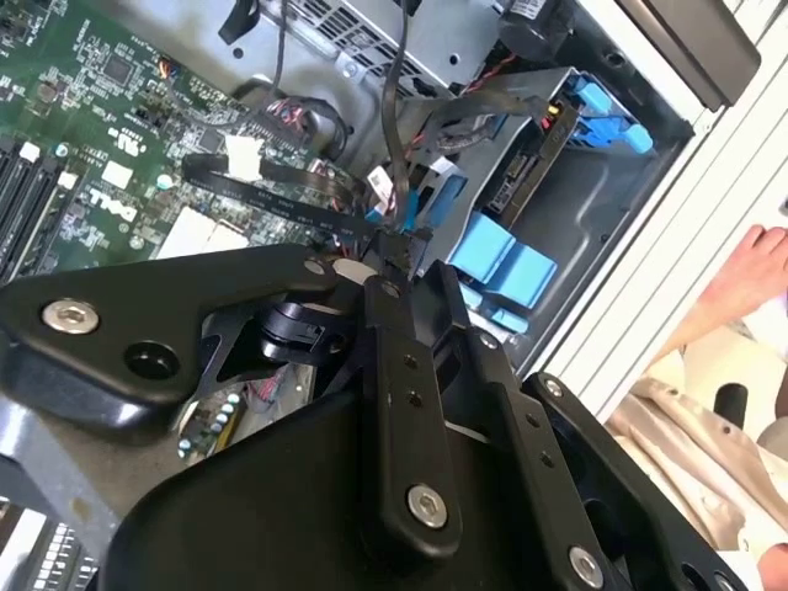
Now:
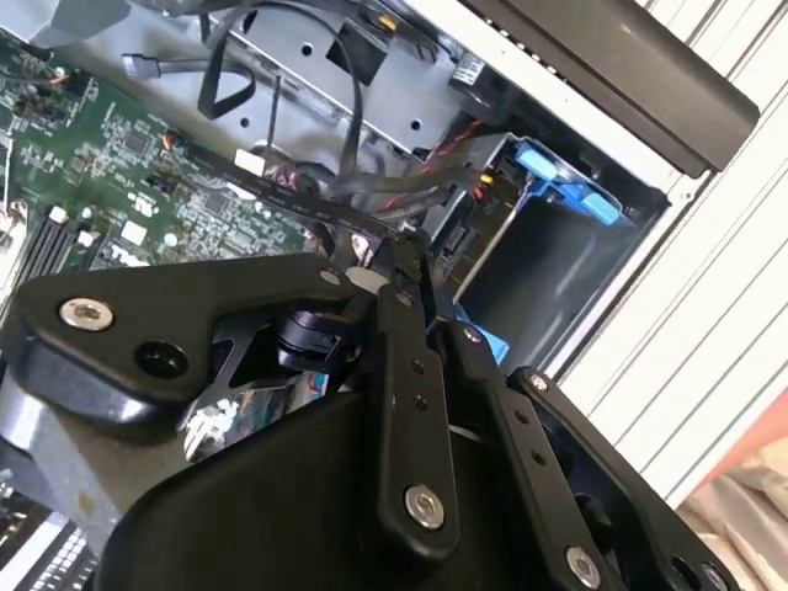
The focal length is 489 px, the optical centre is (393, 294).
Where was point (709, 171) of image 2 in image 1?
[724, 106]
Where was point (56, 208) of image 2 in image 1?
[27, 145]
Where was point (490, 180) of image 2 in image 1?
[556, 111]
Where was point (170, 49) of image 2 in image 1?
out of view
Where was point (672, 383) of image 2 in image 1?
[614, 306]
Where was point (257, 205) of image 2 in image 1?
[258, 143]
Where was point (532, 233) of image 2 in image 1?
hidden
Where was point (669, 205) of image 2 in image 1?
[693, 135]
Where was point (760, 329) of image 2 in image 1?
[678, 256]
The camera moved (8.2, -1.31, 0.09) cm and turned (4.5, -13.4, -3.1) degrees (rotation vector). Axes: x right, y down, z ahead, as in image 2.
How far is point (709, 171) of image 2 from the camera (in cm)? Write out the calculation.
Same point in image 1: (724, 106)
Lens distortion: small
Corrected for the turn = (724, 106) rotated by (-4.5, 13.4, 3.1) degrees = (924, 137)
Shift in x = 924 - 709 = 215 px
Pixels from centre = 924 - 393 = 531 px
Depth = (focal length * move right - pixels from centre * move ahead) / shift = (489 * 8.2 - 531 * 0.09) / 215 = (4009.8 - 47.79) / 215 = 3962.01 / 215 = 18.4 cm
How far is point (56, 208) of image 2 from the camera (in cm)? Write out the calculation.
Same point in image 1: (27, 145)
Lens distortion: small
Corrected for the turn = (27, 145) rotated by (-4.5, 13.4, 3.1) degrees = (192, 188)
Shift in x = 192 - 56 = 136 px
Pixels from centre = 192 - 393 = -201 px
Depth = (focal length * move right - pixels from centre * move ahead) / shift = (489 * 8.2 - (-201) * 0.09) / 136 = (4009.8 - (-18.09)) / 136 = 4027.89 / 136 = 29.6 cm
